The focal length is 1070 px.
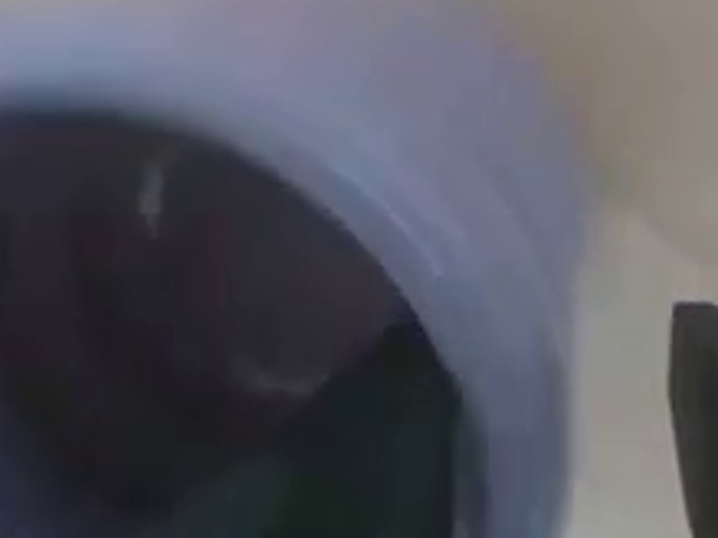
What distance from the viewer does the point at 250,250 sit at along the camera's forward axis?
0.175m

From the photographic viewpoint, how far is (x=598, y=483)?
0.199 m

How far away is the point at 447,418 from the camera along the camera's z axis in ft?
0.279

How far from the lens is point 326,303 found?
178 millimetres

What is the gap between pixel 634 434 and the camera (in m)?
0.195

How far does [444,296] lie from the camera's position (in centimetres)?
9.1

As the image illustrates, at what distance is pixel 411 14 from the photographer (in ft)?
0.575

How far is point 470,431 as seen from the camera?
9.2 cm

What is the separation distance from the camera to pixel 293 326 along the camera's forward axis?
0.180 meters

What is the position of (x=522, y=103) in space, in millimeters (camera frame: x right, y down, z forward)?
(28, -28, 175)
